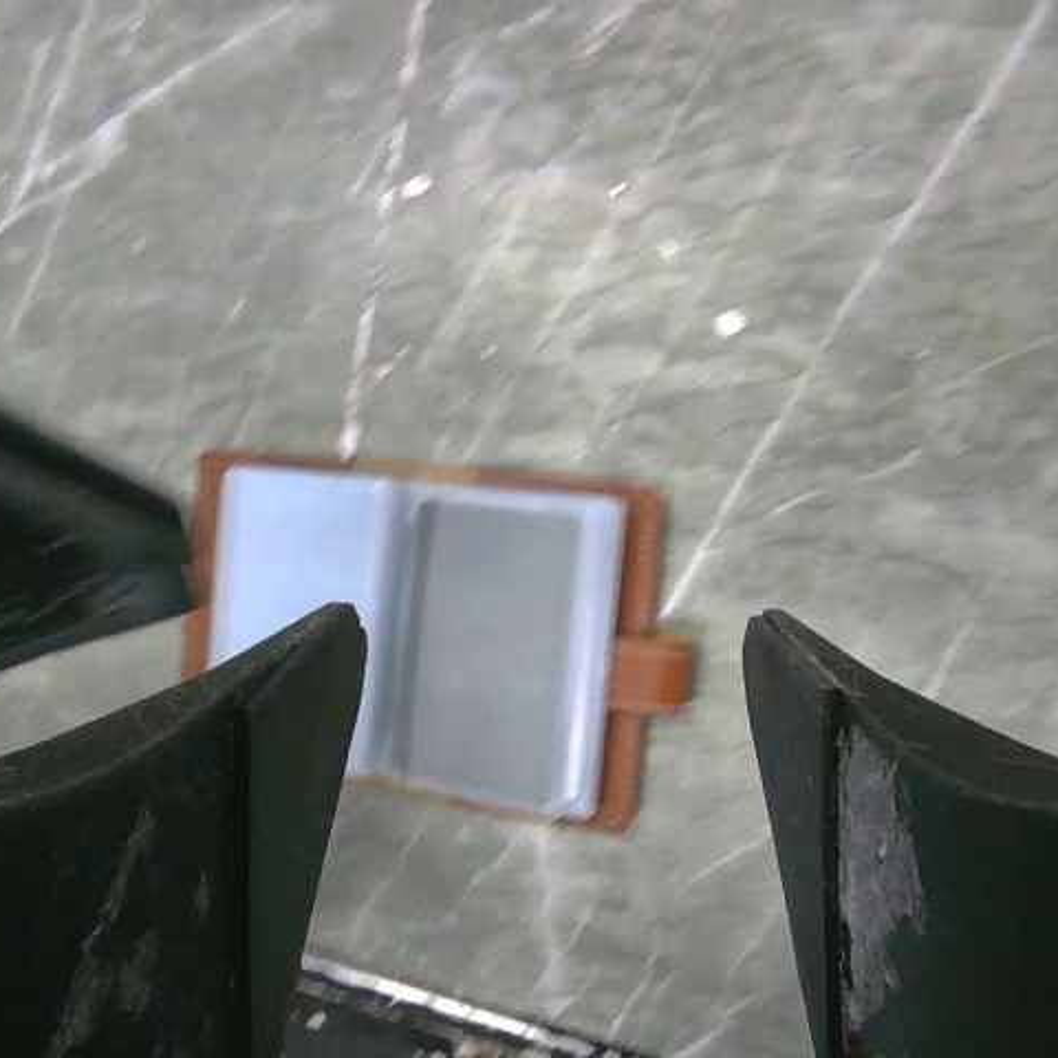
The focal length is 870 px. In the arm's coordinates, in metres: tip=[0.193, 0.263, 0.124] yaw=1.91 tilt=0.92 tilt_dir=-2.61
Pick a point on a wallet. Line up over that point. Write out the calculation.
Wallet: at (503, 585)
Where the gripper would land: (671, 582)
Gap right in the picture ≈ -0.048 m
Gap up in the picture ≈ 0.000 m
Picture right, in the arm's axes = (cos(yaw), sin(yaw)) = (cos(1.91), sin(1.91)) = (-0.333, 0.943)
Picture up, in the arm's axes = (-sin(yaw), cos(yaw)) = (-0.943, -0.333)
Move = gap right × picture right + gap up × picture up = -0.048 × (-0.333, 0.943) + 0.000 × (-0.943, -0.333) = (0.016, -0.045) m
Goal = tip + move = (0.193, 0.263) + (0.016, -0.045) = (0.209, 0.218) m
Distance to move = √(0.016² + (-0.045)²) = 0.048 m
Lined up before moving (within 0.02 m)? 0.048 ≥ 0.02, so no
